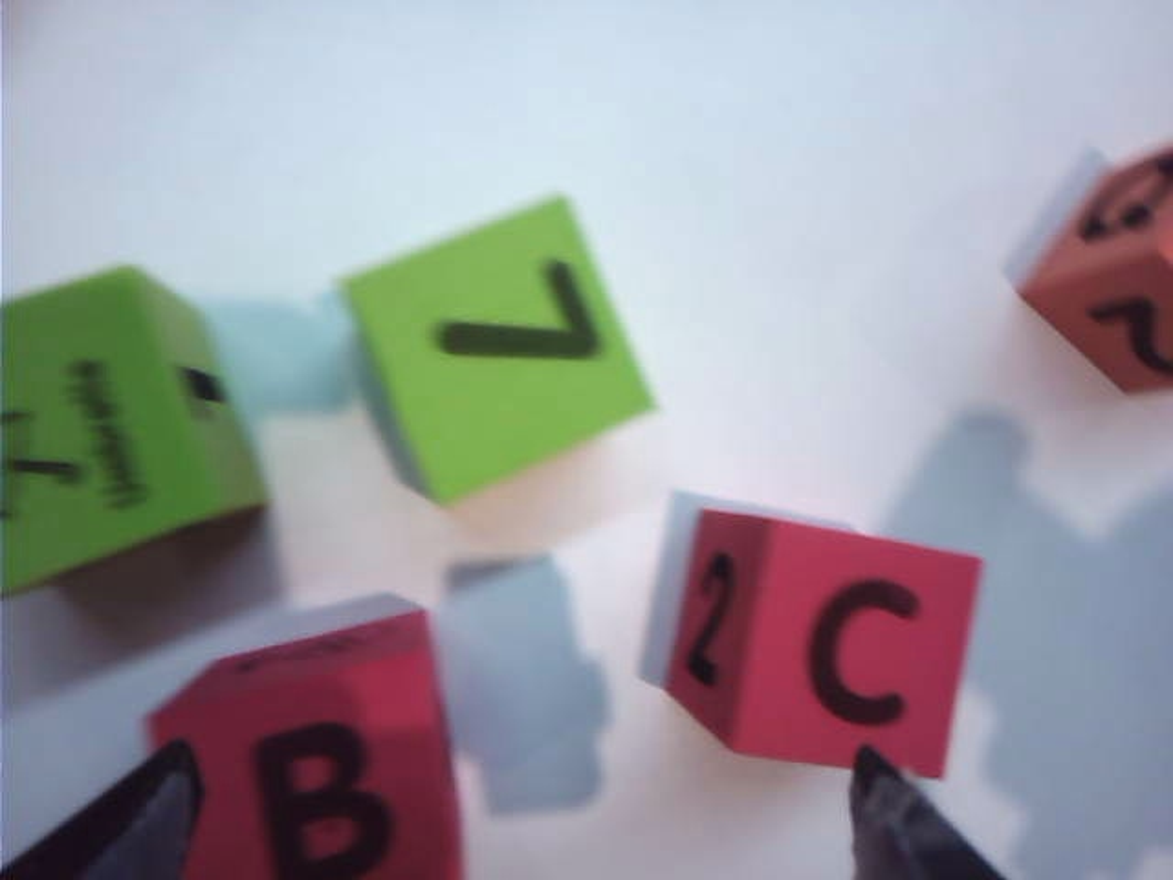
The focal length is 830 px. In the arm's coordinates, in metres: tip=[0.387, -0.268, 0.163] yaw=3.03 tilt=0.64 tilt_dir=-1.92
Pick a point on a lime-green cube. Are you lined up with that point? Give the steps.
Lime-green cube: pixel (499, 349)
Where the gripper would land if lowered straight down: (482, 642)
Offset right in the picture: about -0.001 m
Offset up in the picture: about 0.064 m
Picture right, in the arm's axes = (cos(yaw), sin(yaw)) = (cos(3.03), sin(3.03)) = (-0.994, 0.111)
Picture up, in the arm's axes = (-sin(yaw), cos(yaw)) = (-0.111, -0.994)
Move = offset right * picture right + offset up * picture up = -0.001 * (-0.994, 0.111) + 0.064 * (-0.111, -0.994) = (-0.006, -0.064) m
Goal = tip + move = (0.387, -0.268) + (-0.006, -0.064) = (0.381, -0.332) m
Length of the move = sqrt((-0.006)^2 + (-0.064)^2) = 0.064 m
Lined up (within 0.02 m)? 0.064 >= 0.02, so no
